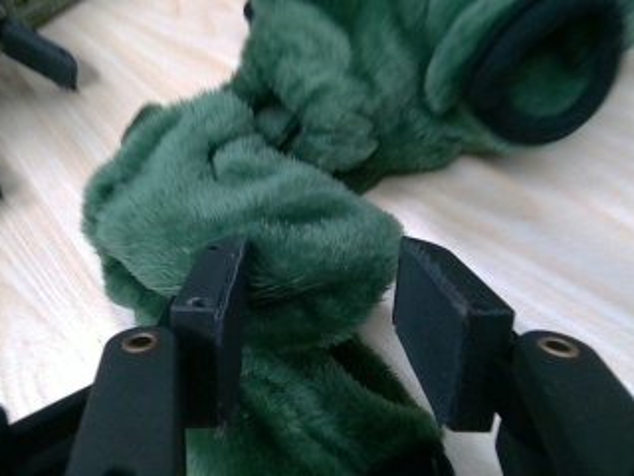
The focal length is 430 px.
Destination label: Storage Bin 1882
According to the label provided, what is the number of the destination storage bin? The destination is storage bin number 1882.
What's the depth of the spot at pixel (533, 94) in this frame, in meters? 0.138 m.
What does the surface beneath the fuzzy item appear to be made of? The surface appears to be made of wood or a wood-effect material.
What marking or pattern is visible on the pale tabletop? Wood-grain streaks
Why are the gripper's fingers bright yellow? The gripper's fingers are not bright yellow; they are black.
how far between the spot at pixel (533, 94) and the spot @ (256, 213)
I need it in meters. The distance is about 0.094 m.
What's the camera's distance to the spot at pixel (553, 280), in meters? It's 0.145 m away.
